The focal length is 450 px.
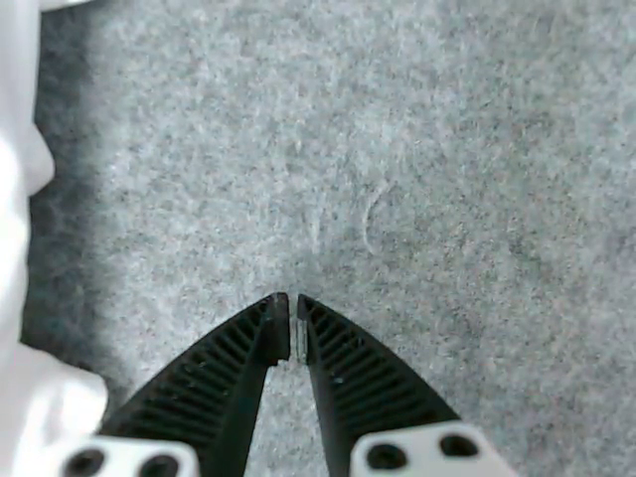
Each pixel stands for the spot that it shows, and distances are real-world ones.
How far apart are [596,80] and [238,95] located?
0.345 feet

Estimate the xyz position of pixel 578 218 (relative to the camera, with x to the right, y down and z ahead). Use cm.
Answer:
(8.2, -0.4, 13.7)

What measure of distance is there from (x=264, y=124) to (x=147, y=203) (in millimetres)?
41

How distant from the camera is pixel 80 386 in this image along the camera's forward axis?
0.123m

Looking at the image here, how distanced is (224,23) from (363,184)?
60 millimetres

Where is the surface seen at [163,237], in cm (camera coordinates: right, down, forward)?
(-4.1, 0.1, 13.1)

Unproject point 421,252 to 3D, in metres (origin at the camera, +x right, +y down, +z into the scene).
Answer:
(0.035, 0.006, 0.135)

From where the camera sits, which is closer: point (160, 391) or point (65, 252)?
point (160, 391)

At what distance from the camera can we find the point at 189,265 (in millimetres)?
132

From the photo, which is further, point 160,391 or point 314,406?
point 314,406

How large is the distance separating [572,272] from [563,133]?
42 mm

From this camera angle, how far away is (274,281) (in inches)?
5.27

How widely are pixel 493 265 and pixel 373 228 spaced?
3.9 cm

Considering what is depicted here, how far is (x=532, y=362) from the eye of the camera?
14.0cm

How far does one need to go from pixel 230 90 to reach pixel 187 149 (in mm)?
21

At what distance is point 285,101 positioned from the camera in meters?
0.130

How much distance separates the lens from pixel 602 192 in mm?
137

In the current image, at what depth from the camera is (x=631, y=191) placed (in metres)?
0.137

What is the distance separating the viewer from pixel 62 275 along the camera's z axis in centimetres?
13.1

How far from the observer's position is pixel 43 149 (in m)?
0.120

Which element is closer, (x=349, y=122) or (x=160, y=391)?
(x=160, y=391)
